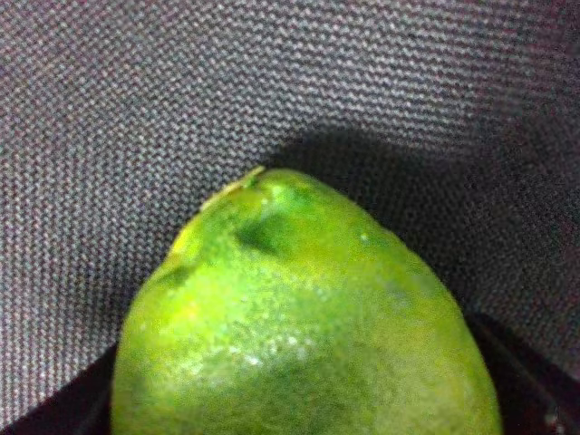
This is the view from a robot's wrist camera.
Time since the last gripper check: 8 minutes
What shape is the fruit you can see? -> It is rounded and narrows toward a blunt tip at the top.
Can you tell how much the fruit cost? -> No, I can't tell its price from a photo.
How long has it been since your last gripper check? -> It has been 8 minutes since my last gripper check.
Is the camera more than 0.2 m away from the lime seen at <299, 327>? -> No.
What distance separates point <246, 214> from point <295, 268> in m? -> 0.012
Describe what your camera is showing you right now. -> I see a close-up of a shiny green fruit with some yellowish patches, cut off by the bottom of the view. Behind it is a grey woven surface, with a dark shadow near the top of the fruit.
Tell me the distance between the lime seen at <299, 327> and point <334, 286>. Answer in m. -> 0.008
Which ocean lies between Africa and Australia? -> The Indian Ocean lies between Africa and Australia.
